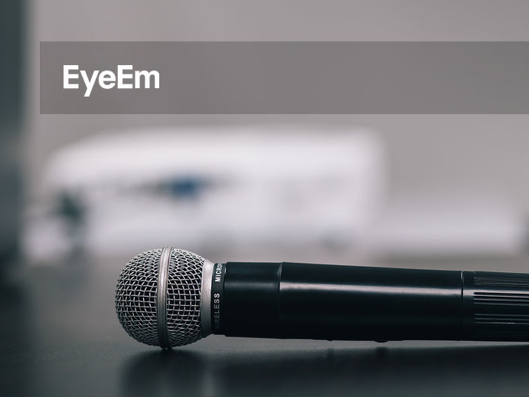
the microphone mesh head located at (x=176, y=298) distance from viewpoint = 0.54 m
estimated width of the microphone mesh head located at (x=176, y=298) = 0.05 m
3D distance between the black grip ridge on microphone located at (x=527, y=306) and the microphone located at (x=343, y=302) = 0.09 m
